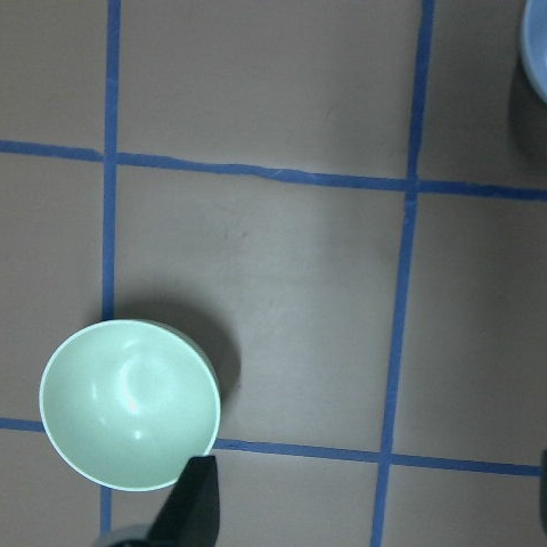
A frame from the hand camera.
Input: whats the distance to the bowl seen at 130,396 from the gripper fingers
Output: 34.4 cm.
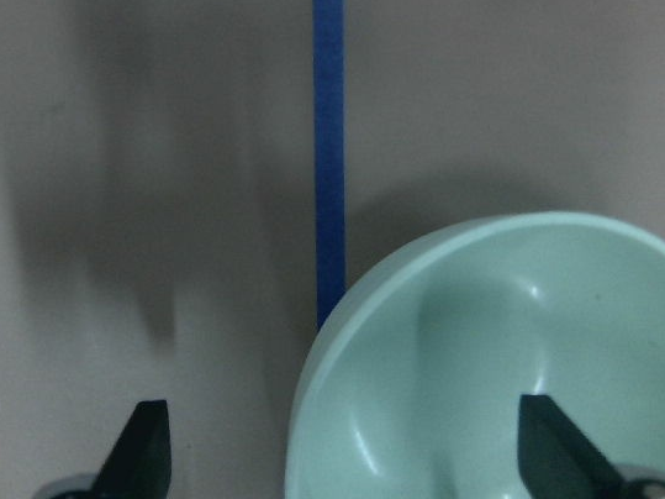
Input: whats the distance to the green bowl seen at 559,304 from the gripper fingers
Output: 8.6 cm.
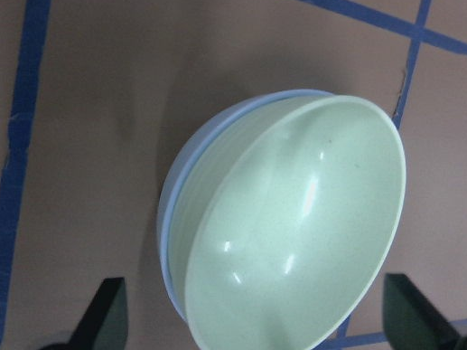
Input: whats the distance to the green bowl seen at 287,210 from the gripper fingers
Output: 10.5 cm.
